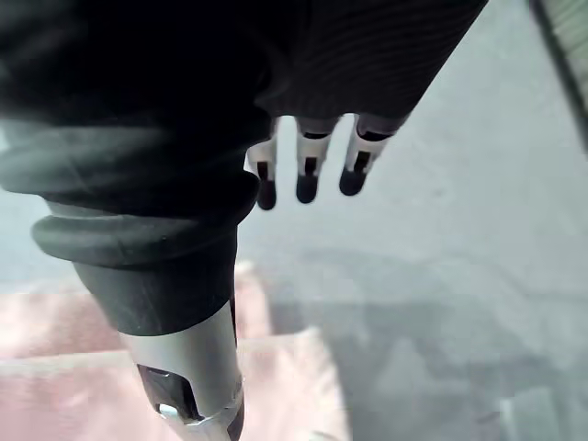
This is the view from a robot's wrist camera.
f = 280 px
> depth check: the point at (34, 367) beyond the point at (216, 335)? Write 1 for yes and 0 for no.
1
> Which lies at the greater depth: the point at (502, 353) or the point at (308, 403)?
The point at (502, 353).
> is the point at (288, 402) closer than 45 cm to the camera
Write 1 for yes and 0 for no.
1
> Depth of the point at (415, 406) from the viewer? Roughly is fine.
23 cm.
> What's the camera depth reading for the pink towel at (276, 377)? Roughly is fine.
21 cm.
